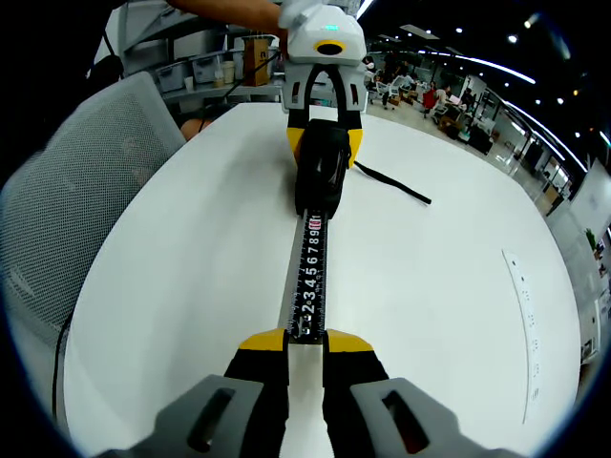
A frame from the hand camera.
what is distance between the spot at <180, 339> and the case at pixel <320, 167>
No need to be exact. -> 0.18 meters
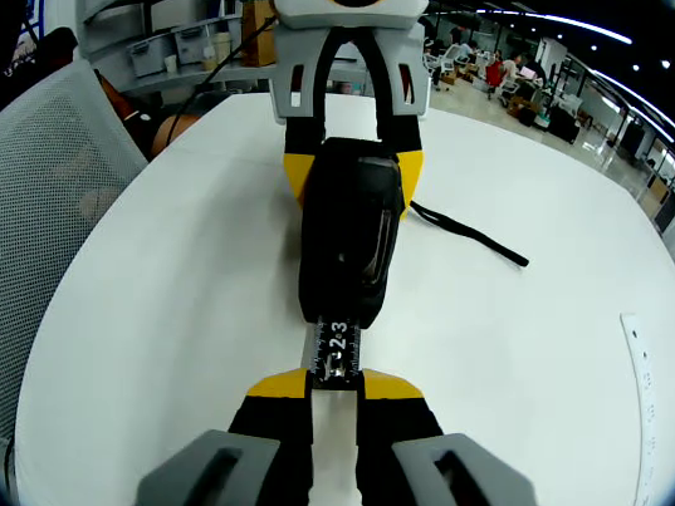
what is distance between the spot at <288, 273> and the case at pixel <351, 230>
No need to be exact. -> 0.08 meters
